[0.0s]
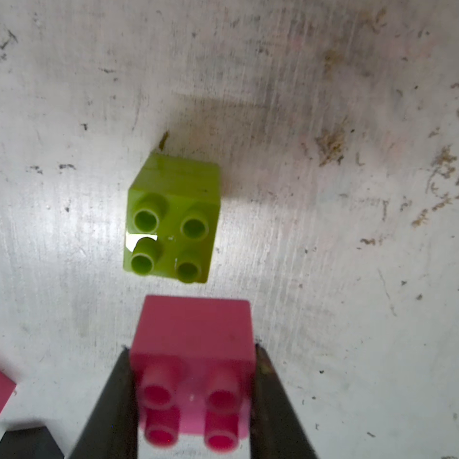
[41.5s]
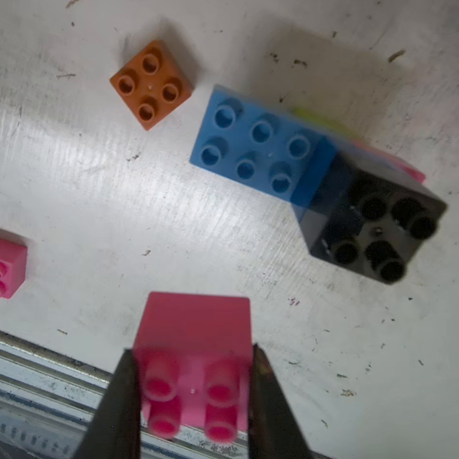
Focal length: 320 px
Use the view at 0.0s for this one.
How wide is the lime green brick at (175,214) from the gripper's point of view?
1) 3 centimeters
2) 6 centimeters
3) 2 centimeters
1

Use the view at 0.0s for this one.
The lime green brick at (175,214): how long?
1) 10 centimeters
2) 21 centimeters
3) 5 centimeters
3

